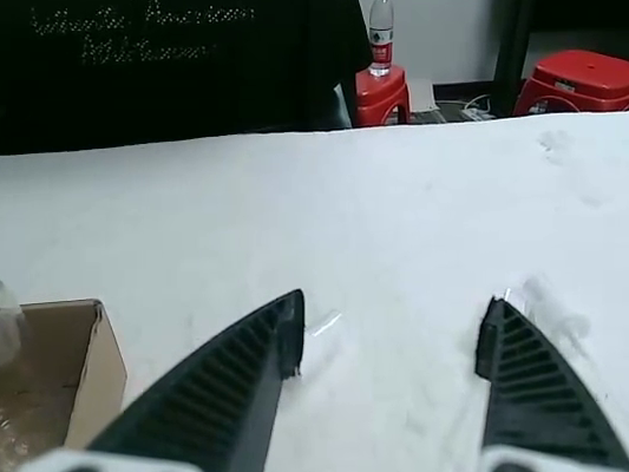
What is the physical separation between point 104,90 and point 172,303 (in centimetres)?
31.9

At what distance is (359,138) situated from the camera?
19.42 inches

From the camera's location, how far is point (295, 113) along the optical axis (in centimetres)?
64.9

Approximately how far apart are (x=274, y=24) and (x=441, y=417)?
0.437 meters

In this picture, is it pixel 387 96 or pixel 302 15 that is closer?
pixel 302 15

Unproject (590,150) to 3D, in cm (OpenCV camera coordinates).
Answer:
(24.7, -7.7, 46.6)

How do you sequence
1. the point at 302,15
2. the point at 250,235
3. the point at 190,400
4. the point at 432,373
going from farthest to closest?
the point at 302,15, the point at 250,235, the point at 432,373, the point at 190,400

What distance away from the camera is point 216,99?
0.595 meters

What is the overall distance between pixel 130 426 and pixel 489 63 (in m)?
2.374

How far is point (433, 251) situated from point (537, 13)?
195.8 centimetres

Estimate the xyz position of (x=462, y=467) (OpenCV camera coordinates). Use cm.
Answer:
(6.5, 10.1, 23.2)

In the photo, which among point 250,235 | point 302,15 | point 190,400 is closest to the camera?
point 190,400

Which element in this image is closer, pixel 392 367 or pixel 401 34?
pixel 392 367

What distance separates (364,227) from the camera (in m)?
0.381

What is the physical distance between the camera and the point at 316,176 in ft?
1.445

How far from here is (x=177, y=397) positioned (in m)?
0.096

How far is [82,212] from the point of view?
0.406 meters

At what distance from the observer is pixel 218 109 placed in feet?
1.978

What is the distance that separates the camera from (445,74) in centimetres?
220.0

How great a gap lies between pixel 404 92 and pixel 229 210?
1.197 metres

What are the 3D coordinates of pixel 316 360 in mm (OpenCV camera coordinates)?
(1, 66, 283)

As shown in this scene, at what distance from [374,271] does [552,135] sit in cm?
26.7

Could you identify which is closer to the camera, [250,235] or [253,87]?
[250,235]
